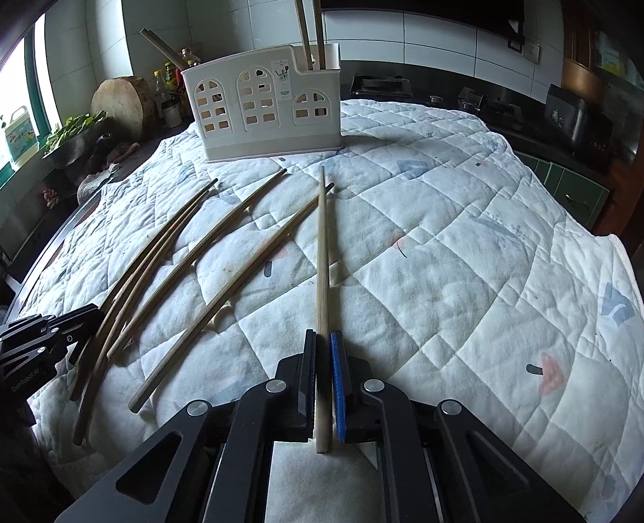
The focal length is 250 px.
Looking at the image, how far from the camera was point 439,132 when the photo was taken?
1.186 feet

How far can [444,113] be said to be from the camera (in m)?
0.46

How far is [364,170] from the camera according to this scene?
260mm

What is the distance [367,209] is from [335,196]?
1.36 inches

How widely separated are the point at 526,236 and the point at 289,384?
0.24 meters

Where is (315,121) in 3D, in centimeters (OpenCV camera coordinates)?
(-0.7, -17.3, 27.7)

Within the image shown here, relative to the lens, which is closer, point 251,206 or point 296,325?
point 296,325

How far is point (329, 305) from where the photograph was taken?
0.482ft

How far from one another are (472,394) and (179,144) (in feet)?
1.97

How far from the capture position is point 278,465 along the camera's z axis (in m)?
0.09

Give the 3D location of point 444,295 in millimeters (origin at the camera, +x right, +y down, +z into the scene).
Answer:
(78, 21, 146)

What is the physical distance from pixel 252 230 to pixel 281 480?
0.578 feet

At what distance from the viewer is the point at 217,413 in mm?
66

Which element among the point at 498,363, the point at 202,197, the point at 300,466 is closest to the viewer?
the point at 300,466

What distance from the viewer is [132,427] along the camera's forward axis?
9.2cm

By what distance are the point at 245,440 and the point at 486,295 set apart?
0.527 feet

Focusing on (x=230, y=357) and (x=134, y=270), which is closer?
(x=230, y=357)

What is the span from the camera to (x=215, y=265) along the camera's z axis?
17.5cm

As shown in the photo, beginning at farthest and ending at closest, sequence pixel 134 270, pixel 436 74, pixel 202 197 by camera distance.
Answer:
pixel 436 74 > pixel 202 197 > pixel 134 270

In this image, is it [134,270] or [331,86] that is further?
[331,86]

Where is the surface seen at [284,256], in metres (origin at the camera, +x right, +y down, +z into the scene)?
(-0.026, -0.004, 0.177)

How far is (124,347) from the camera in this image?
0.425 feet

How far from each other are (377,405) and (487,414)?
7.7 cm
